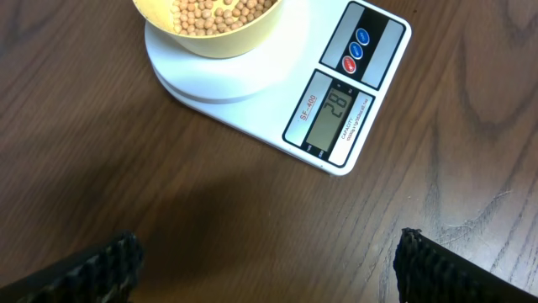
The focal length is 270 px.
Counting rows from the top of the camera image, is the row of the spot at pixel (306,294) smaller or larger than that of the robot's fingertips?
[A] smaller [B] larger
B

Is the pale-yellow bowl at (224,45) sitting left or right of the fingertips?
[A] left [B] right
A

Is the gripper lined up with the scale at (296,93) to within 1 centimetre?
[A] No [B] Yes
A

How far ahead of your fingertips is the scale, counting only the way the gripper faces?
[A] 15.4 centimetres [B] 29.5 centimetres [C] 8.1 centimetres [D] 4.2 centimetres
A

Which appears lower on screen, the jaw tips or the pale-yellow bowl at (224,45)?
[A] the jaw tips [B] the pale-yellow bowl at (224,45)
A

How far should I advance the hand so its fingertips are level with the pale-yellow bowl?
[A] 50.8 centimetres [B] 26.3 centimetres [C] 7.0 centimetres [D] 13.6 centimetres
D

